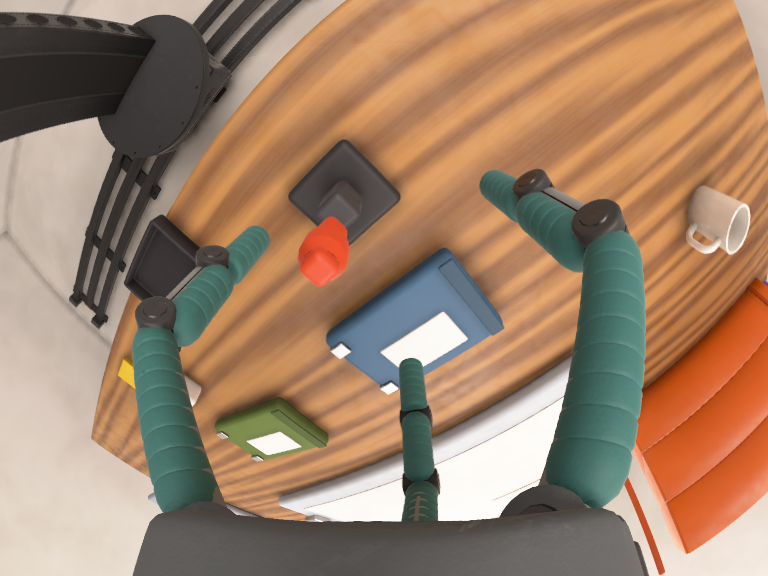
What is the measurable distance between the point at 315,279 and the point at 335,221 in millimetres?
52

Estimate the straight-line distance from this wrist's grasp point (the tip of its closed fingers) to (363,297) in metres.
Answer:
0.19

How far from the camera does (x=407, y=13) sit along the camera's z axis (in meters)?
0.20

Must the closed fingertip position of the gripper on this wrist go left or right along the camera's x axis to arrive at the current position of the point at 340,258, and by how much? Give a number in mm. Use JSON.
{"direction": "left", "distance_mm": 24}

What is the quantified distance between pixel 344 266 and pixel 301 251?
0.03 m

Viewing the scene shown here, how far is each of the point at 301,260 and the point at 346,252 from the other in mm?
25

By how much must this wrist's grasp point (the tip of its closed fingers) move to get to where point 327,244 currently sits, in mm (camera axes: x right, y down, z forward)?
(-30, -14, -9)

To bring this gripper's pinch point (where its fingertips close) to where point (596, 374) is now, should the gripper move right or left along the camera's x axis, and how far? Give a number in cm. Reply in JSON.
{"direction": "right", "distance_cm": 3.5}

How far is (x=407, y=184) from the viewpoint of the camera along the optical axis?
0.29 metres

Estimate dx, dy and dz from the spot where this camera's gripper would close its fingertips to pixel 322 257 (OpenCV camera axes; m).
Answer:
(-0.032, -0.006, -0.015)

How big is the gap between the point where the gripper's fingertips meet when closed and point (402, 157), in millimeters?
157

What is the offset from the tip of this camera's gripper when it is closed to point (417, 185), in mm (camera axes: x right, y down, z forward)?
(31, -90, 122)

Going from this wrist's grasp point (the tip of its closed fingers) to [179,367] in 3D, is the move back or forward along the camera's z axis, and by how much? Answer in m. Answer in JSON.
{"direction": "back", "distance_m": 0.093}

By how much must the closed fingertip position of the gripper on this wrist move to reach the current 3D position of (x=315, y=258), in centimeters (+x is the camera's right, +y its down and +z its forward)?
(-3.5, -0.6, -1.6)

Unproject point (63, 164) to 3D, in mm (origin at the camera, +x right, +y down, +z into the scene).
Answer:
(-1493, -575, 811)

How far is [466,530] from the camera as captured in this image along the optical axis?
0.072ft

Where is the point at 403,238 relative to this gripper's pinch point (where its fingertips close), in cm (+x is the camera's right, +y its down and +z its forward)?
(1.9, -4.2, 15.1)

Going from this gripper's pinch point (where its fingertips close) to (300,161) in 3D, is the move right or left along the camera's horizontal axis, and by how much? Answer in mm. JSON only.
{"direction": "left", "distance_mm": 80}

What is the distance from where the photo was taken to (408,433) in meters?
0.15

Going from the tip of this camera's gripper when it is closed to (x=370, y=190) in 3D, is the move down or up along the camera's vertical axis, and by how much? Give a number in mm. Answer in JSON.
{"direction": "up", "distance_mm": 79}
